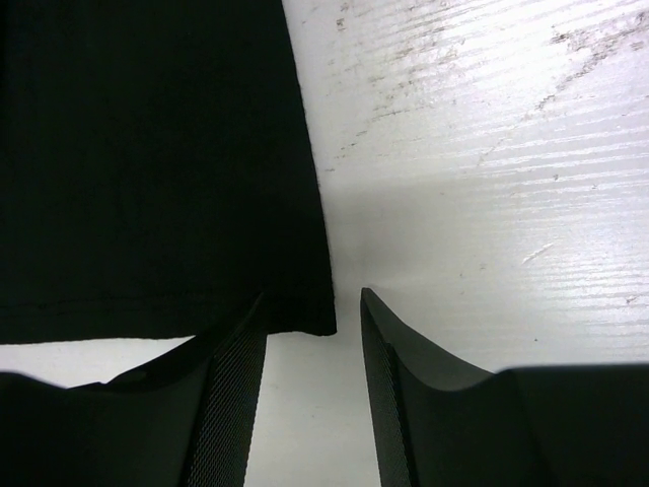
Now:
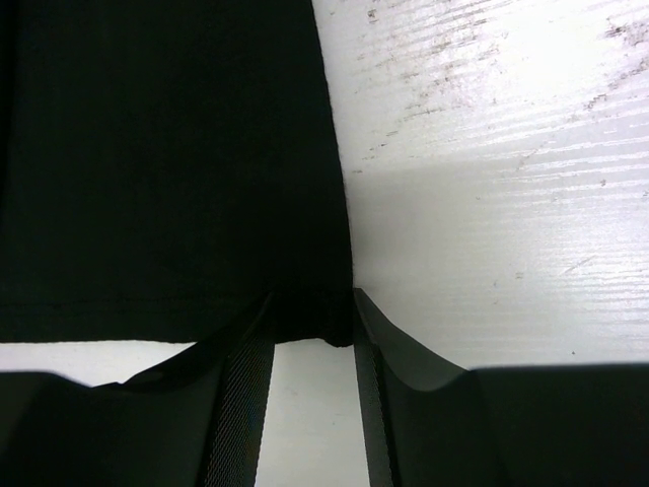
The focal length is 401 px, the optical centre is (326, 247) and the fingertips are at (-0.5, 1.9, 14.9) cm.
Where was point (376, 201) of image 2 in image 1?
[349, 198]
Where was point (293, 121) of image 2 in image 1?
[269, 122]
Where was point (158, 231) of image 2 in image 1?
[142, 230]
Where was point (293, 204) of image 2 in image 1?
[271, 202]
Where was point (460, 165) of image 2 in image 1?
[425, 163]
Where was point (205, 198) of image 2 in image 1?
[187, 197]
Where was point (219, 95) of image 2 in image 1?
[199, 99]
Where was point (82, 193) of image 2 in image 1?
[68, 194]
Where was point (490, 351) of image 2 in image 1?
[459, 340]
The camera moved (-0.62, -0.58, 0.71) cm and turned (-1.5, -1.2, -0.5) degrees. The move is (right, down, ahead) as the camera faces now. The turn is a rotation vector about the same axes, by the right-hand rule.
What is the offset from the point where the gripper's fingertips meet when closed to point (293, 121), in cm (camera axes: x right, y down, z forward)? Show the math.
Match in image 1: (269, 122)
Lens distortion: small
Without the rotation = (269, 122) rotated by (1.5, 1.2, 0.5) degrees = (278, 110)
Shift in x = 278 − 293 = -15 px
Pixels from centre = 278 − 326 = -48 px
Depth = (focal length × move right − pixels from centre × move ahead) ÷ shift = (401 × (-0.62) − (-48) × 0.71) ÷ (-15) = (-248.62 − (-34.08)) ÷ (-15) = -214.54 ÷ (-15) = 14.3 cm
Right of the camera = (x − centre x) × depth ÷ focal length = (293 − 326) × 14.3 ÷ 401 = -1.2 cm
Down from the camera = (y − centre y) × depth ÷ focal length = (121 − 247) × 14.3 ÷ 401 = -4.5 cm
From the fingertips = (right, down, depth) − fingertips = (-1.2, -4.5, 14.3) − (-0.5, 1.9, 14.9) = (-0.7, -6.4, -0.6) cm
Would the fingertips close on that exact spot? no
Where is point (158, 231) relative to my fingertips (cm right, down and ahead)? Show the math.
Match in image 1: (142, 230)
Lens distortion: small
Without the rotation = (142, 230) rotated by (1.5, 1.2, 0.5) degrees = (152, 218)
Shift in y = 218 − 231 = -13 px
Pixels from centre = 218 − 247 = -29 px
Depth = (focal length × move down − pixels from centre × move ahead) ÷ shift = (401 × (-0.58) − (-29) × 0.71) ÷ (-13) = (-232.58 − (-20.59)) ÷ (-13) = -211.99 ÷ (-13) = 16.3 cm
Right of the camera = (x − centre x) × depth ÷ focal length = (158 − 326) × 16.3 ÷ 401 = -6.8 cm
Down from the camera = (y − centre y) × depth ÷ focal length = (231 − 247) × 16.3 ÷ 401 = -0.7 cm
From the fingertips = (right, down, depth) − fingertips = (-6.8, -0.7, 16.3) − (-0.5, 1.9, 14.9) = (-6.3, -2.6, 1.4) cm
Would the fingertips close on that exact spot? no
